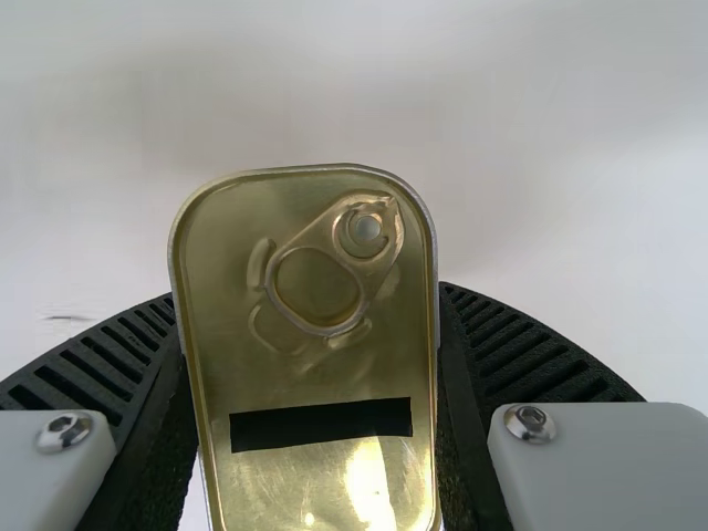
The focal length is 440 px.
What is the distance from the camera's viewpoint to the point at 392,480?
97mm

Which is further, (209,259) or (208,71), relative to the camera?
(208,71)

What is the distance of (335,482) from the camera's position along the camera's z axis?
0.097m

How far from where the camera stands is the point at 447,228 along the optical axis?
22.6cm

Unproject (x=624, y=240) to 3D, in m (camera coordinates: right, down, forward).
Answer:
(0.140, -0.013, 0.224)

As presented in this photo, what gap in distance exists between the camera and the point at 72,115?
0.227 metres

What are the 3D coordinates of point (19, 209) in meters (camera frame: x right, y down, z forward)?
(-0.180, -0.030, 0.230)

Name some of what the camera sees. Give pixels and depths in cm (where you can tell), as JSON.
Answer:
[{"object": "ring-pull", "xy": [352, 260]}, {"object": "tin", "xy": [304, 371], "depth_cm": 9.3}]

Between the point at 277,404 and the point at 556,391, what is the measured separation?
0.056 m

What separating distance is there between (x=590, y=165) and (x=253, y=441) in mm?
213

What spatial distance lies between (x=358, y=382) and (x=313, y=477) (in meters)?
0.024

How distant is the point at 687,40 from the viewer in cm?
22.0

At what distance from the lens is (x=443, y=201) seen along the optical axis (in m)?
0.225

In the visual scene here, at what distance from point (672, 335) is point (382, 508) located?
0.676ft

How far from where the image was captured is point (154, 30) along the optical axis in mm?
225

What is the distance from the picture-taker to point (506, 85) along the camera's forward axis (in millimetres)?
223
